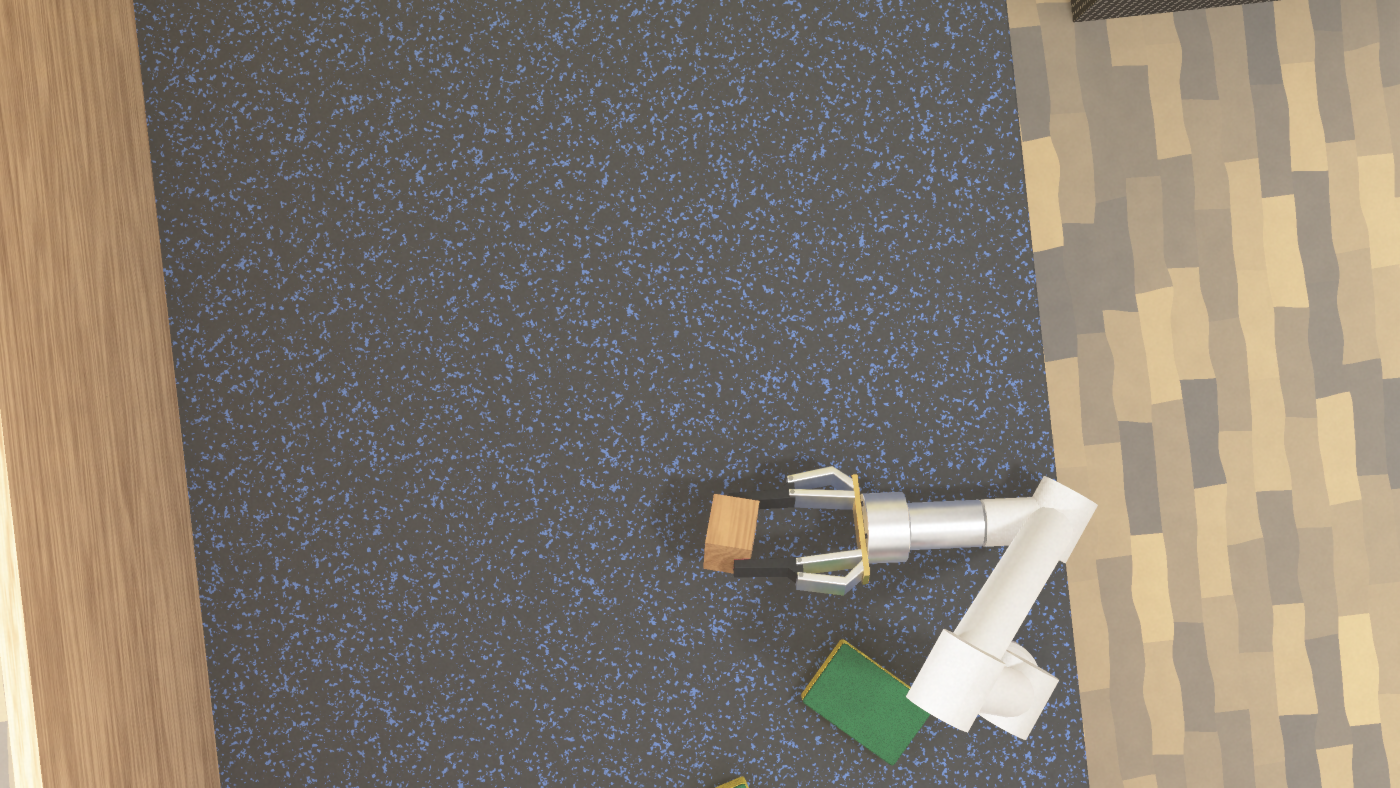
What's the z-distance of the block at pixel 730,532 from the camera? Reply in plain English. -> Depth: 1.8 m.
What's the camera depth reading for the spot at pixel 800,581? Reply in plain English. -> 1.8 m, roughly.
which one closer to camera, the spot at pixel 979,689 or the sponge at pixel 865,702? Reply in plain English. -> The closer one is the spot at pixel 979,689.
